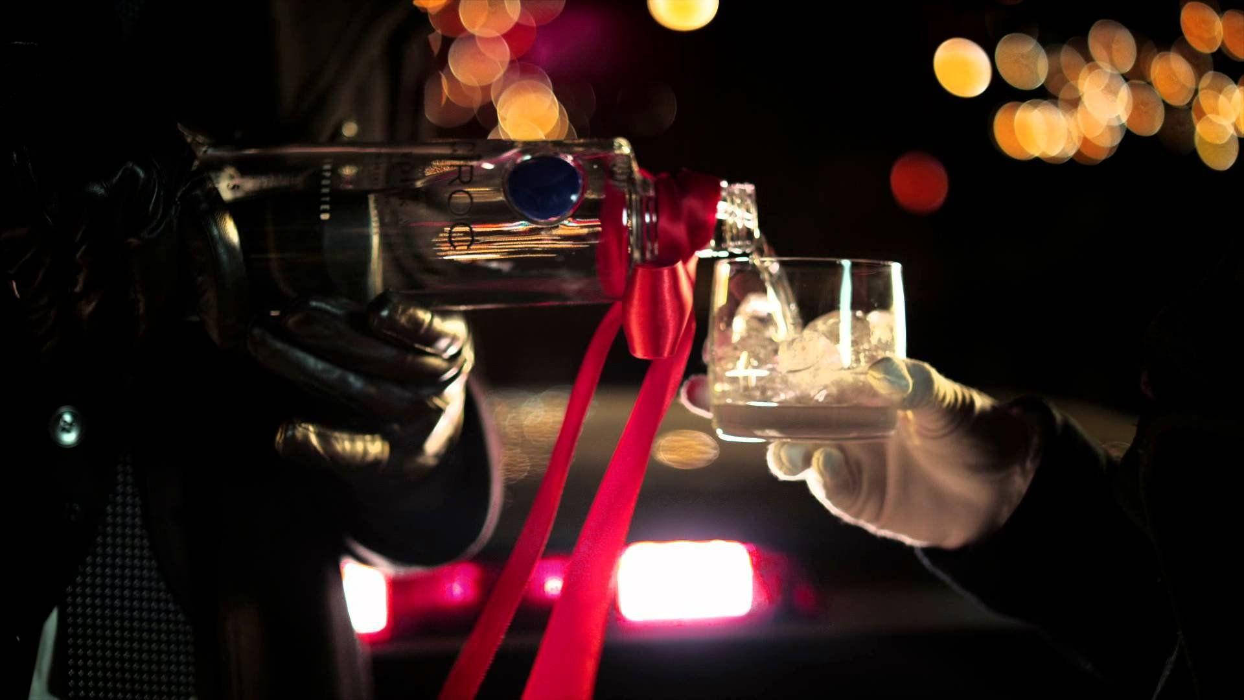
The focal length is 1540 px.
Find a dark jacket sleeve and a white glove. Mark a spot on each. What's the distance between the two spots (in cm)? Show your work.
Dark jacket sleeve: at (1073, 564), depth ≈ 70.9 cm
White glove: at (916, 462), depth ≈ 75.6 cm
Offset across the image ≈ 7.7 cm
Depth offset = 75.6 - 70.9 = 4.7 cm
Straight-line distance = √(offset across the image² + depth offset²) = √(7.7² + 4.7²) = 9.0 cm
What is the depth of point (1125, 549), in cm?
72.5
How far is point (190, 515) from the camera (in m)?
0.65
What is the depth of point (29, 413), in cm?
58.0
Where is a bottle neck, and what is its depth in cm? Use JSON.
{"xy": [724, 232], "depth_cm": 67.0}
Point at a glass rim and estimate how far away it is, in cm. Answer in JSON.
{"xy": [820, 260], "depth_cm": 64.7}
